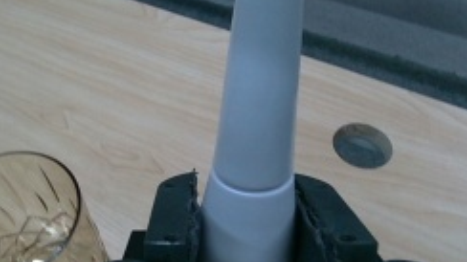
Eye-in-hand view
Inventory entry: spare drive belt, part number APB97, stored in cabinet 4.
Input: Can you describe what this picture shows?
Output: A smooth grey tapered cylinder sits between two black gripper fingers above a light wood-grain surface, with an amber-tinted clear glass at the left and a round dark spot or hole at the right.
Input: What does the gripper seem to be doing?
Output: It seems to be holding a smooth grey cylindrical object between its fingers.
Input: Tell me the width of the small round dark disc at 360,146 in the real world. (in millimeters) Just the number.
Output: 48
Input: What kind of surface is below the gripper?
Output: It is a light, wood-grain surface, like a tabletop.
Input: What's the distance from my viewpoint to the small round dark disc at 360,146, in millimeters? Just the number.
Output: 352
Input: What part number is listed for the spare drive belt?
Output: The part number listed is APB97.
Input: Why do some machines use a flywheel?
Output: A flywheel stores rotational energy, which helps keep the machine's speed steady.
